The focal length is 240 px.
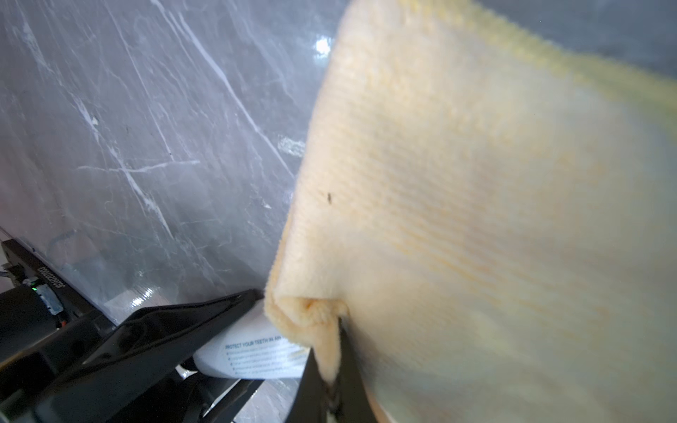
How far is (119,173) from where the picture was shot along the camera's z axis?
16.2 cm

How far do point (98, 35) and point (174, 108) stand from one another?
0.062m

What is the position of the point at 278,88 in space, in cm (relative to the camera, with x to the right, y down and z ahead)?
(-2.1, -4.5, 9.8)

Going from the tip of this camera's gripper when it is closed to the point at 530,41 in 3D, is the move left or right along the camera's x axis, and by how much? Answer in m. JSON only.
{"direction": "right", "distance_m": 0.051}

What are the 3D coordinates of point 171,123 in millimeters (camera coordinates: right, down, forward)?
(-86, -42, 128)

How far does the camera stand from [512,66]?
6.1cm

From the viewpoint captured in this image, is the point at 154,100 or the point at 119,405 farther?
the point at 154,100

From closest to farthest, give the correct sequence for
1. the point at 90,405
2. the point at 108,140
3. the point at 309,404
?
the point at 309,404 → the point at 90,405 → the point at 108,140

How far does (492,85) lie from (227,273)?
0.152 metres

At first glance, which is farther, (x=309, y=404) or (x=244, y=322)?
(x=244, y=322)

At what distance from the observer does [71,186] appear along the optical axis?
0.645 ft

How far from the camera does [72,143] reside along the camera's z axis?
0.176m

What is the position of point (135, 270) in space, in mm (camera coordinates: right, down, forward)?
(-161, 49, 195)

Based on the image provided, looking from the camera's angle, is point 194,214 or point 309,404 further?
point 194,214

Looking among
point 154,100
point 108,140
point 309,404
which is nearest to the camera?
point 309,404

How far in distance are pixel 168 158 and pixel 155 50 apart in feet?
0.166

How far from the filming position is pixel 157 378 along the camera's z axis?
0.351 feet

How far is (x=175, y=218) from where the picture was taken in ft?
0.498

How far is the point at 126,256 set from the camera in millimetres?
194

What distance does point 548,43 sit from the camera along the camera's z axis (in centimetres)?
6.2

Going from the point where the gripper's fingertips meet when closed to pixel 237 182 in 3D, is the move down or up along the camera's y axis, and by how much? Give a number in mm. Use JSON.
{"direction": "up", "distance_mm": 62}

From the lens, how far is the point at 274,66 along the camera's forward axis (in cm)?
9.5

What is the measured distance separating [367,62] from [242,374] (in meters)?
0.137

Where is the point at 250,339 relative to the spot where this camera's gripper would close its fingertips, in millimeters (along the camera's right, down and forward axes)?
(-39, 9, 19)

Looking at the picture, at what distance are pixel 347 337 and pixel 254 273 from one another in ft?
0.234

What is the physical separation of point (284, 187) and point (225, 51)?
59mm

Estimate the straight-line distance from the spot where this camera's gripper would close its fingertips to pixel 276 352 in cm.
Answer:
3.0
